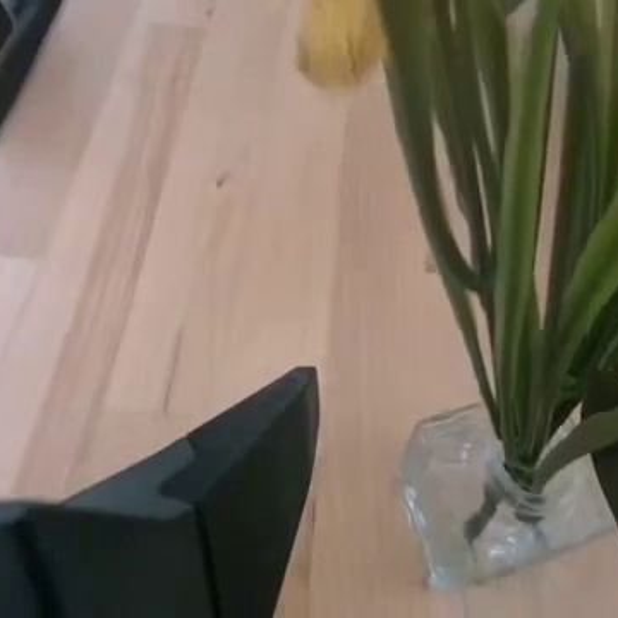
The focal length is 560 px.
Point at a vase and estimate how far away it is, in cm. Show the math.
Pixel: (491, 526)
Edges: (477, 405), (524, 565)
Apparent size = sqrt((524 - 477)^2 + (565 - 405)^2) = 167 px
True size ≈ 6.7 cm
Distance = focal length * true size / apparent size = 560 * 6.7 / 167 = 22.5 cm
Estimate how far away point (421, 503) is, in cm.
23.0
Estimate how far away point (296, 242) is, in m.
0.289
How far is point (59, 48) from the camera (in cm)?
33.5
